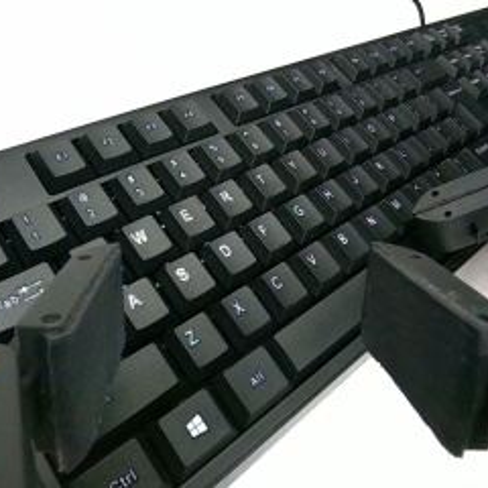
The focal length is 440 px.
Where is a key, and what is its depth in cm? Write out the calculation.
Position in the image: (253, 385)
Opposite edges: (226, 406), (277, 369)
Span in the image = √((277 - 226)² + (406 - 369)²) = 63 px
True span ≈ 2.0 cm
Depth = focal length × true span / span in the image = 440 × 2.0 / 63 = 14.0 cm
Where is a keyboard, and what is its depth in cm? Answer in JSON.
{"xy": [242, 181], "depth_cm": 17.6}
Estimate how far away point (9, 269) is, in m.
0.132
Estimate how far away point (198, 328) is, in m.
0.138
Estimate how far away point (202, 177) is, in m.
0.167
